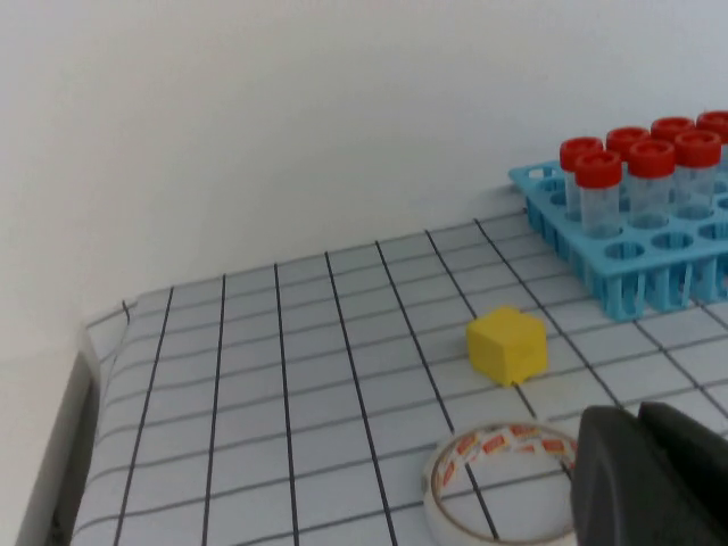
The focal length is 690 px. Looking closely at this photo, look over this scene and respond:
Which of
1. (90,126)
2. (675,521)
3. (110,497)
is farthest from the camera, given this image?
(90,126)

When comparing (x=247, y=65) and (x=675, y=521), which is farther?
(x=247, y=65)

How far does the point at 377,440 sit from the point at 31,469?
0.964ft

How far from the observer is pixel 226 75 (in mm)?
581

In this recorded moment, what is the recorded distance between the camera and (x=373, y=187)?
65.5cm

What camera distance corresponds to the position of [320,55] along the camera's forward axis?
0.581m

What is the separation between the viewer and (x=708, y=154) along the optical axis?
452 mm

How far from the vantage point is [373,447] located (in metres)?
0.436

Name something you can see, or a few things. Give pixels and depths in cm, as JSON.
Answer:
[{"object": "rack", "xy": [637, 284], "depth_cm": 49.2}, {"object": "tape roll", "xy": [501, 484], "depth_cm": 39.1}]

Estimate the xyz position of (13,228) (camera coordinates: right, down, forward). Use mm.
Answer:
(-317, -48, 626)

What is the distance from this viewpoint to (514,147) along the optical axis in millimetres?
644

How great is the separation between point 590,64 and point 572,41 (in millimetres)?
28

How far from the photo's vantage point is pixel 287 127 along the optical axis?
612 millimetres

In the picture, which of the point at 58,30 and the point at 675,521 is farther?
the point at 58,30

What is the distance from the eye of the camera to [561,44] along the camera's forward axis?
594mm

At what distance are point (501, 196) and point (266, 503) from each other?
392 millimetres

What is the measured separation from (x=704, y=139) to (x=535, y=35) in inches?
7.35

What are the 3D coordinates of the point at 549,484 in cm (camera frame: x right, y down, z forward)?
(10.1, 11.3, 38.6)
